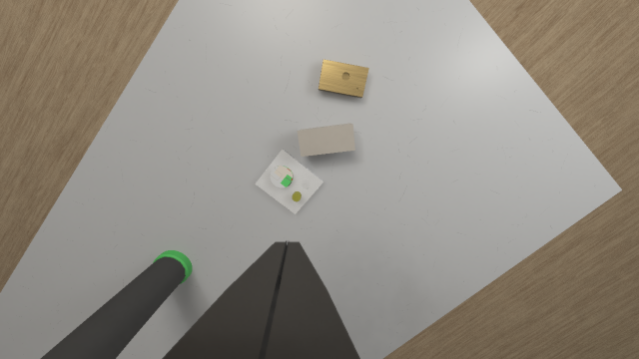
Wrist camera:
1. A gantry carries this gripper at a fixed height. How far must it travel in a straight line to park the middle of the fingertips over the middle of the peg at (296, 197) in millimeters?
106
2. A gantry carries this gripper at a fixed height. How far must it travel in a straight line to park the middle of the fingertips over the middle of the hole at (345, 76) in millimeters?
154
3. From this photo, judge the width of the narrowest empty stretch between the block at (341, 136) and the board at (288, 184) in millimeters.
22
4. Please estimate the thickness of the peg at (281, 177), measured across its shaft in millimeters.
48
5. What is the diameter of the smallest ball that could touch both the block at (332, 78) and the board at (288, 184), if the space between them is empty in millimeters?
139
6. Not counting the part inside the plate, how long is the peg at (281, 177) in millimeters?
10
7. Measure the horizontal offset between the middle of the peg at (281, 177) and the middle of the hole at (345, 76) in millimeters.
235
